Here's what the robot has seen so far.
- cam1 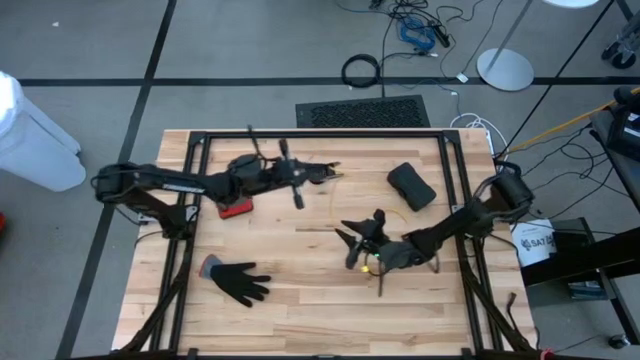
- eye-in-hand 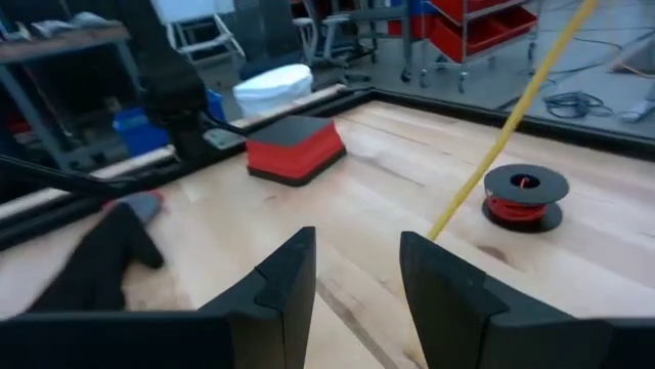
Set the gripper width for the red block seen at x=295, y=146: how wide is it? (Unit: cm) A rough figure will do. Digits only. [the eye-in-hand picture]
13
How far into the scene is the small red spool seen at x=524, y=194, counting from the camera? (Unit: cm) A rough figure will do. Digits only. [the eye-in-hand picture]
28
